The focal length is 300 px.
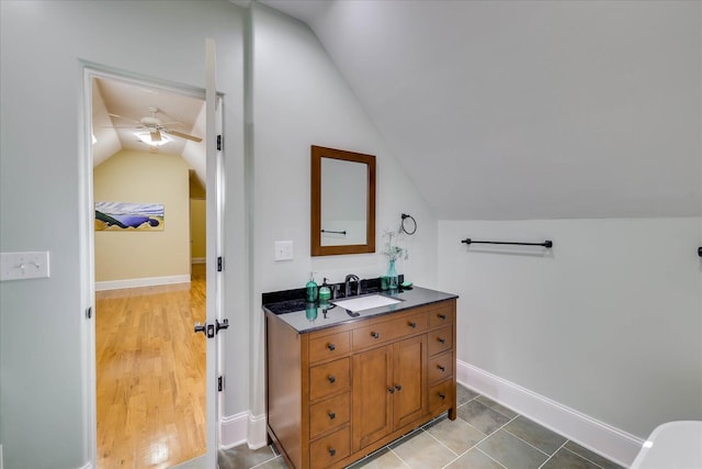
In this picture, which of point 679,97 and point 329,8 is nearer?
point 679,97

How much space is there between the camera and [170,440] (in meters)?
1.87

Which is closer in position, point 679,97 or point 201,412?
point 679,97

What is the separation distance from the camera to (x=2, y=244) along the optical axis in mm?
1321

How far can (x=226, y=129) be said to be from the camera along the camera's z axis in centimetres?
180

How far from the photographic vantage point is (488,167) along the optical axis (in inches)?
78.2

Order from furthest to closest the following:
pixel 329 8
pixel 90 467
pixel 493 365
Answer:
pixel 493 365
pixel 329 8
pixel 90 467

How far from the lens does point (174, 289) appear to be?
19.5ft

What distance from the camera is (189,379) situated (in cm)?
261

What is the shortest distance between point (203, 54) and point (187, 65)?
0.12 meters

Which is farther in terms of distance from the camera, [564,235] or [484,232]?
[484,232]

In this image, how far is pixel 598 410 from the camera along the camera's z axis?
180 centimetres

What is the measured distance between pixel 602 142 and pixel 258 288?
1980mm

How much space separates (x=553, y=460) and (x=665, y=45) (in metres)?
2.05

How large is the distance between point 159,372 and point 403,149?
2.88 meters

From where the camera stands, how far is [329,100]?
2111mm

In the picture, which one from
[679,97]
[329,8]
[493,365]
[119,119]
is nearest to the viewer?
[679,97]

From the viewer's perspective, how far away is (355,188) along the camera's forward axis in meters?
2.23

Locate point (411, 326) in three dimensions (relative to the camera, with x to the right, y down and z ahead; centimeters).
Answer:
(37, 56, 184)

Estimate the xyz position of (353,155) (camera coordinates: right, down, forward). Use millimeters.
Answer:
(20, -575, 2193)

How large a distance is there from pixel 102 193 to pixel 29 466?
5561 millimetres

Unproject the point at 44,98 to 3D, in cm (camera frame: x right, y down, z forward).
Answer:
(-140, -62, 138)

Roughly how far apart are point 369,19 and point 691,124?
1.60 metres
